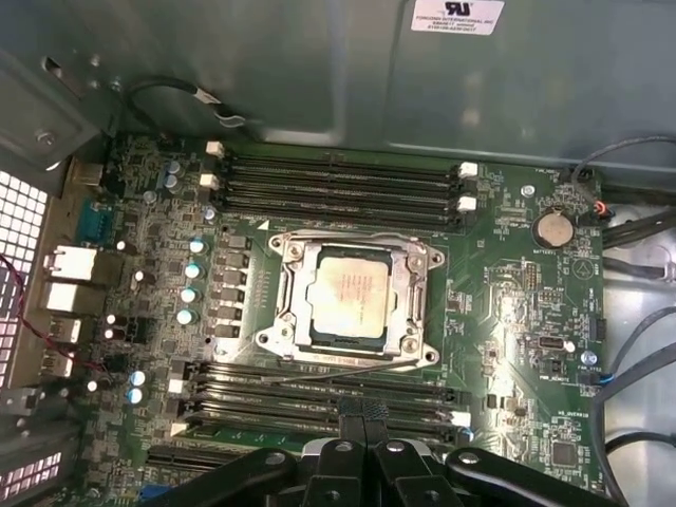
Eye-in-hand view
the spot at (139, 377) distance from viewpoint: 230 mm
extra camera distance the cpu at pixel (349, 293) compared to the spot at (263, 484): 138 mm
distant one of the spot at (254, 331), the spot at (41, 143): the spot at (254, 331)
viewer distance to the spot at (345, 169): 256 mm
